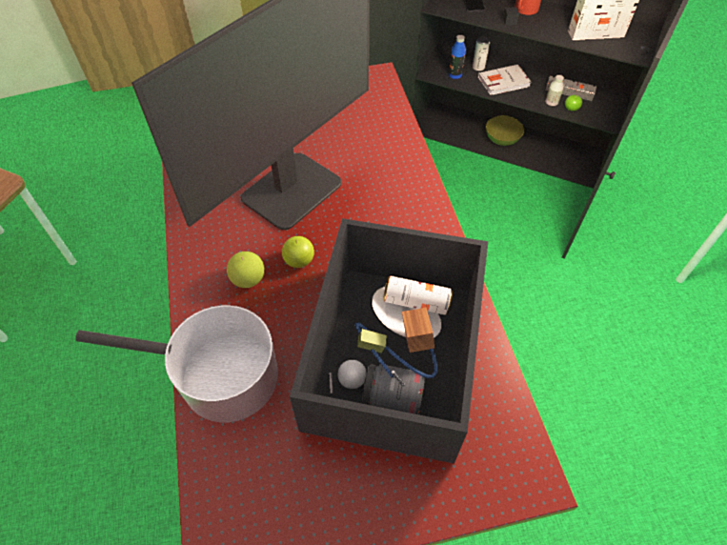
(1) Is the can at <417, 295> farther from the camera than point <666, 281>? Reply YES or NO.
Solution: NO
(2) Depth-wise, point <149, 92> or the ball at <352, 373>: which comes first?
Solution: Point <149, 92>
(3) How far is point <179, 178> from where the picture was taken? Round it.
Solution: About 114cm
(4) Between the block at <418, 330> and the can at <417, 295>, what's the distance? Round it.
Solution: About 10cm
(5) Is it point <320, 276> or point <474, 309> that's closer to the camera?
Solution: Point <474, 309>
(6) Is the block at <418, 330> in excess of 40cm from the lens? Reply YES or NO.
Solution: YES
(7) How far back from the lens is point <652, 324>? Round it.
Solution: About 217cm
